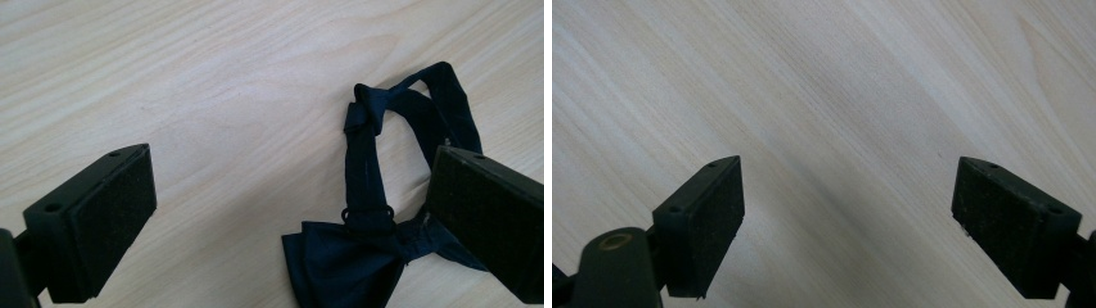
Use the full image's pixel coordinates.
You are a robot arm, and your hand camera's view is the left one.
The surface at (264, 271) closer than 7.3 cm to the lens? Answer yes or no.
no

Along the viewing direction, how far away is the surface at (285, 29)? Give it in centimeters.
16.0

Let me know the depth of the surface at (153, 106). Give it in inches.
5.9

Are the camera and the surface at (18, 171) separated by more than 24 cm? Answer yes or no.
no

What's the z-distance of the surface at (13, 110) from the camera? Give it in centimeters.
14.5

